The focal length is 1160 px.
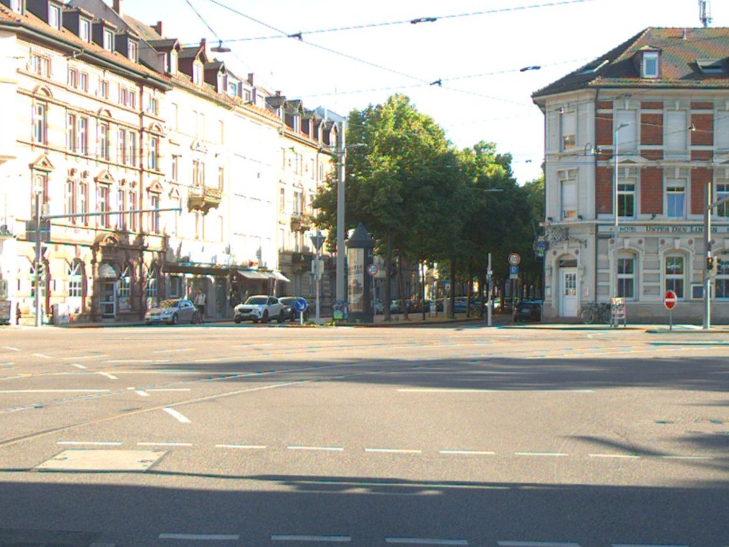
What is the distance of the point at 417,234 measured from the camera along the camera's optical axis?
74163 millimetres

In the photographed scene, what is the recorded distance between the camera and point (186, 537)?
7056 millimetres

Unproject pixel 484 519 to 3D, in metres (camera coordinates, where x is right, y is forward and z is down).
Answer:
(0.79, 7.67, 1.55)

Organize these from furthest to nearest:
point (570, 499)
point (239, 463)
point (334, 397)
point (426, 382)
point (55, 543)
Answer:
point (426, 382)
point (334, 397)
point (239, 463)
point (570, 499)
point (55, 543)

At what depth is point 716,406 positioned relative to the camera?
49.6 feet

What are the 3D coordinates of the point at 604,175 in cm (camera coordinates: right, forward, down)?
(1193, 5813, -463)

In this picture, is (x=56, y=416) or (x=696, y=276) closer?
(x=56, y=416)

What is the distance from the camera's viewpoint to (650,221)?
190ft

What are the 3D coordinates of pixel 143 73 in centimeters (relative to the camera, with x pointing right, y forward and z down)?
(-1380, 7274, -1186)

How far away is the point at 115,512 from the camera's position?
7488mm

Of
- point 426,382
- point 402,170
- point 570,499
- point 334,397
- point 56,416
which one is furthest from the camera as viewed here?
point 402,170

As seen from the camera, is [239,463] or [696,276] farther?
[696,276]

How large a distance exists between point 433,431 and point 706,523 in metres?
4.75

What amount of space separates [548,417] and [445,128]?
59.0 metres

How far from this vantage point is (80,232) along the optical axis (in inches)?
2588

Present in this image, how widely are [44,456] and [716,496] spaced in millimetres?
5457

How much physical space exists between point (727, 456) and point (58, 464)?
6.00 metres

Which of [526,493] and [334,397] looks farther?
[334,397]

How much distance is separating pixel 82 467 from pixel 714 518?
4.81 meters

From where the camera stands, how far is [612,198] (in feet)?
190

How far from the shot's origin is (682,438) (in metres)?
12.2

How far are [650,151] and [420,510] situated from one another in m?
52.6

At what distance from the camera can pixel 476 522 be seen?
758 centimetres
